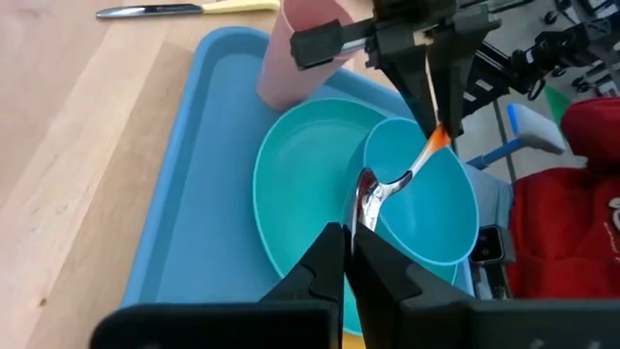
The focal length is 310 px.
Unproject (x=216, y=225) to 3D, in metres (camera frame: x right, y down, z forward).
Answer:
(-0.082, 0.040, 0.266)

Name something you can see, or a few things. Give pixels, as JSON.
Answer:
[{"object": "knife", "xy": [166, 10]}]

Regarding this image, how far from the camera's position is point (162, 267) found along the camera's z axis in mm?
232

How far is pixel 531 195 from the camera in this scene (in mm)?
751

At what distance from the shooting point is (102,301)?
0.211m

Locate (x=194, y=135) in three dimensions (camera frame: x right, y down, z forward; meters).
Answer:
(-0.107, -0.038, 0.283)

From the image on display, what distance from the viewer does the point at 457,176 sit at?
34.2 centimetres

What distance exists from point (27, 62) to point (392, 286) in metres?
0.323

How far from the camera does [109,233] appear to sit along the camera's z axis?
22.8 cm

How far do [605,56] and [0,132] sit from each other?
0.847m

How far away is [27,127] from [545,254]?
0.834 meters

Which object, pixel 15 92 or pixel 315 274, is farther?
pixel 15 92

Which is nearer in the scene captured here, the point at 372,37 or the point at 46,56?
the point at 372,37

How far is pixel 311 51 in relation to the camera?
0.621 feet

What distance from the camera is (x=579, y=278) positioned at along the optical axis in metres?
0.603

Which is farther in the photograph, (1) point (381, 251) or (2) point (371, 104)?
(2) point (371, 104)

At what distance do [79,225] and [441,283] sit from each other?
0.249 metres

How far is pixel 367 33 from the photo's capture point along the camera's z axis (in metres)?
0.204
